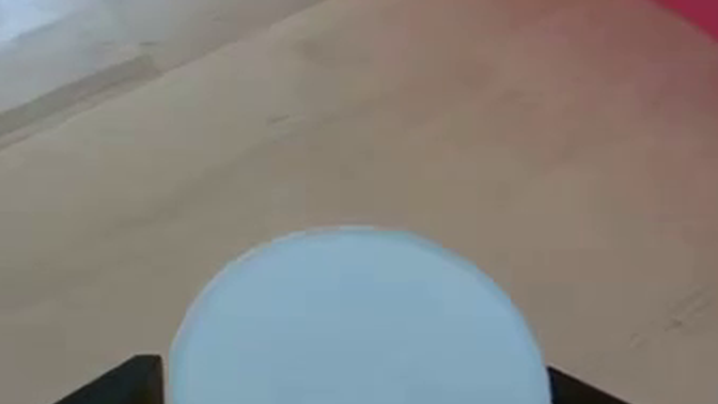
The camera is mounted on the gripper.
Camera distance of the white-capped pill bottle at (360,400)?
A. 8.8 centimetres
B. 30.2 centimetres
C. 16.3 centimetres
A
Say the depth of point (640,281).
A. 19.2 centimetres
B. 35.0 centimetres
A
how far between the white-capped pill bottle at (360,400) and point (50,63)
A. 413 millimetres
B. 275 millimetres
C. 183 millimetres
C
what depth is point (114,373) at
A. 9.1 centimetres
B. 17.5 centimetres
A
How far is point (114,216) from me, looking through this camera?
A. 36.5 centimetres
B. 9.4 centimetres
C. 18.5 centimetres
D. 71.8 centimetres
C
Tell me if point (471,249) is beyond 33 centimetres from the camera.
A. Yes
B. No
B
